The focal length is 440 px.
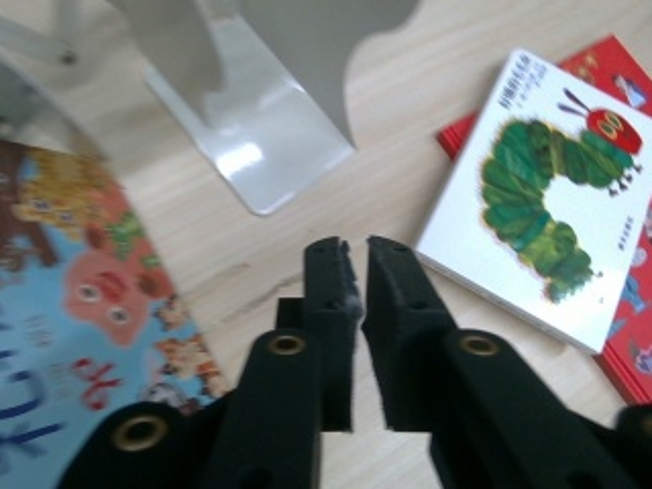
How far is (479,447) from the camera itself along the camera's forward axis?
5.9cm

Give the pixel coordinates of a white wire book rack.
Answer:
[261,131]

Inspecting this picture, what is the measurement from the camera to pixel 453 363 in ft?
0.231

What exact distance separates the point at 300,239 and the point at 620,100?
0.874 feet

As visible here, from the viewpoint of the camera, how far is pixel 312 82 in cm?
30.1

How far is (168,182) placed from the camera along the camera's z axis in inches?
11.39

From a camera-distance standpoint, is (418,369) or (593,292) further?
(593,292)

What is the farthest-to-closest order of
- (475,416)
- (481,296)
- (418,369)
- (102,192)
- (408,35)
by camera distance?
(408,35), (481,296), (102,192), (418,369), (475,416)

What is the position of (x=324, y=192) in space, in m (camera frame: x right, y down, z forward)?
(-0.001, -0.035, 0.301)

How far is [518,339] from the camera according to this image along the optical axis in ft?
0.958

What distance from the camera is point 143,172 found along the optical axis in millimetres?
289

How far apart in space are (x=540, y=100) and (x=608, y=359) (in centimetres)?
18.1

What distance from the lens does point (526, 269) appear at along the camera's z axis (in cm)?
28.0

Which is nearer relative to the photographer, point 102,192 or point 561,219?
point 102,192

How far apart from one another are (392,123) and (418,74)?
4.8 cm

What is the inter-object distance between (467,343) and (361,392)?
0.211 meters

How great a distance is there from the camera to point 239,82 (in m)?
0.312

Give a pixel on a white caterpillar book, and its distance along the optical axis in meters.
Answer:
(557,192), 0.296 meters

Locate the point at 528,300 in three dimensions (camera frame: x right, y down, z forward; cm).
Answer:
(12.5, 3.5, 27.5)
